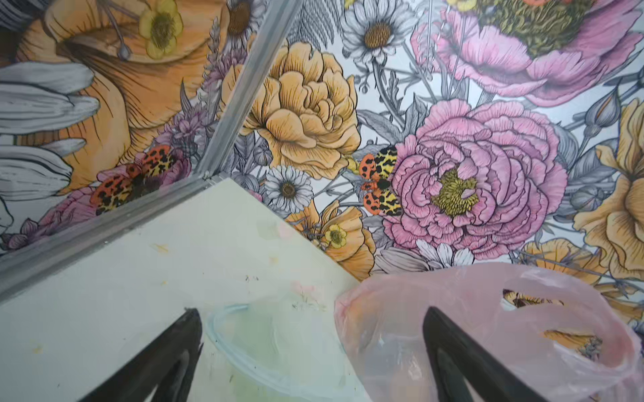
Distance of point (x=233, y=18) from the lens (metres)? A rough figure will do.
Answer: 0.36 metres
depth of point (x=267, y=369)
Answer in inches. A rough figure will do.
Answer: 12 inches
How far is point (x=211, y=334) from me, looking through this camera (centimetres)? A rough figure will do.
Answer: 30 centimetres
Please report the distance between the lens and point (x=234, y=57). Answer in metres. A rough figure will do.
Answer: 0.42 metres
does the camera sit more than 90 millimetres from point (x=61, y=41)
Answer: yes
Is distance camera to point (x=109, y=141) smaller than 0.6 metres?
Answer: yes
